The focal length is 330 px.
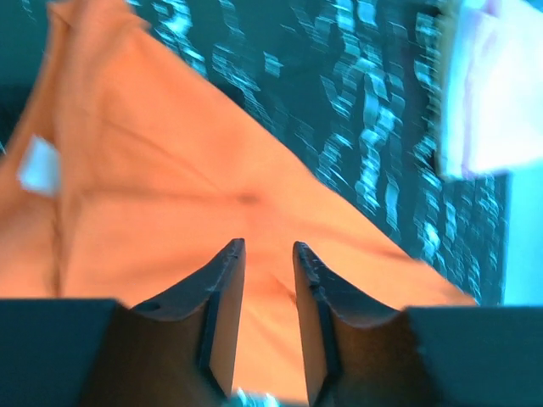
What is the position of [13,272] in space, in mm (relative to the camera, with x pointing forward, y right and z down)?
(184, -146, 37)

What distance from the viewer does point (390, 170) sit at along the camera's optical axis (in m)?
0.392

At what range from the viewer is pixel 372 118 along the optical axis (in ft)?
1.185

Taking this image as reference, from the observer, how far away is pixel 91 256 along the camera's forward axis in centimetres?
21.1

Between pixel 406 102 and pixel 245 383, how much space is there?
35.1 centimetres

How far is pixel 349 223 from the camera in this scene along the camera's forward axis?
0.354m

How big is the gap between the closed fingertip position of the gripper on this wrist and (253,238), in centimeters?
12.8

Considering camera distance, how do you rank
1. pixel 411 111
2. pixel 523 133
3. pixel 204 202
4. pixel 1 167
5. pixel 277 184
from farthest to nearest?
pixel 523 133 → pixel 411 111 → pixel 277 184 → pixel 204 202 → pixel 1 167

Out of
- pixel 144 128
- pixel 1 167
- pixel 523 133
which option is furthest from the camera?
pixel 523 133

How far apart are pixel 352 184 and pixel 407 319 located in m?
0.332

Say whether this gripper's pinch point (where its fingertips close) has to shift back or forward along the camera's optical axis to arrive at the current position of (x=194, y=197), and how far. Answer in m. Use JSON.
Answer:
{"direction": "forward", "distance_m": 0.096}

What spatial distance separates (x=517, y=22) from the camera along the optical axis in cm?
41.3

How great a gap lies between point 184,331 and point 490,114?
0.482m

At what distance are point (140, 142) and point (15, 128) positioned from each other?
67 millimetres

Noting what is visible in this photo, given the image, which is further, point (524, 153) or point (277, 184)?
point (524, 153)

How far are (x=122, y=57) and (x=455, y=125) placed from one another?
0.382 meters

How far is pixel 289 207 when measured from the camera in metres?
0.298

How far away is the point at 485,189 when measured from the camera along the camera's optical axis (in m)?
0.545

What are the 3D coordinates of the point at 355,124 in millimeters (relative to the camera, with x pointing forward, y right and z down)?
(347, 87, -87)

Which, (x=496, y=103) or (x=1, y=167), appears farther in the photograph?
(x=496, y=103)

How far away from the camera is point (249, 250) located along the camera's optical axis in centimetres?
27.5

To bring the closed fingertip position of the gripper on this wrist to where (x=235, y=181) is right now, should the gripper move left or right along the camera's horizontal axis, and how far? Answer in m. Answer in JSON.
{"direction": "left", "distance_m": 0.027}

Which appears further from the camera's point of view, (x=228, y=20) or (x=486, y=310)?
(x=228, y=20)

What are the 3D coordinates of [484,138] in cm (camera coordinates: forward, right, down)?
(41.7, 26.9, -8.7)

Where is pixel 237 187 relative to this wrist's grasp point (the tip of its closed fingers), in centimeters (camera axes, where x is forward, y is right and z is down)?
(10.6, -2.5, -3.4)

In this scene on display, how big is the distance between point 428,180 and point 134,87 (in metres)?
0.379

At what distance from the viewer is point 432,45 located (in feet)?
1.338
